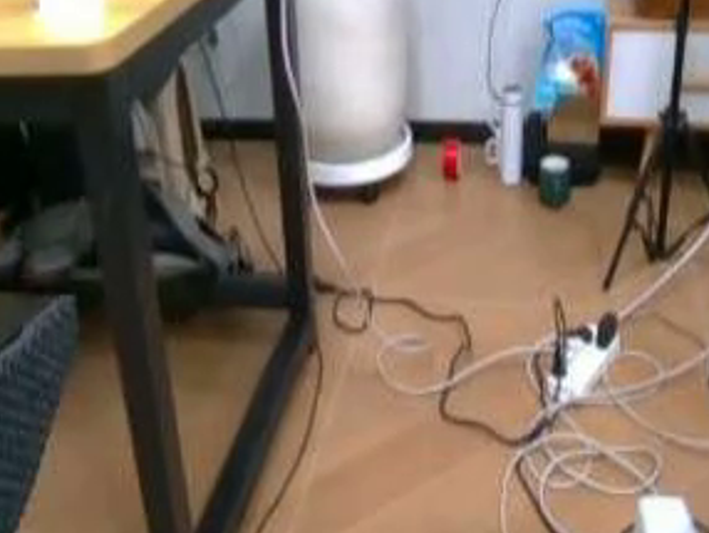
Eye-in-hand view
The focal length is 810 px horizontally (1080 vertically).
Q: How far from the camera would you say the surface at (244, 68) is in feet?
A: 9.0
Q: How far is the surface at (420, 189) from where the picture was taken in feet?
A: 8.0
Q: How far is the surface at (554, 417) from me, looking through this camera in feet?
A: 5.2
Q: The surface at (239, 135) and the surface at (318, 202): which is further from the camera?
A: surface at (239, 135)
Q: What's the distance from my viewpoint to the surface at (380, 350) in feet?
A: 6.0
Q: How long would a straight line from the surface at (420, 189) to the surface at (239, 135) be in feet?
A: 2.4
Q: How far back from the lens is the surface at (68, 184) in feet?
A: 6.2
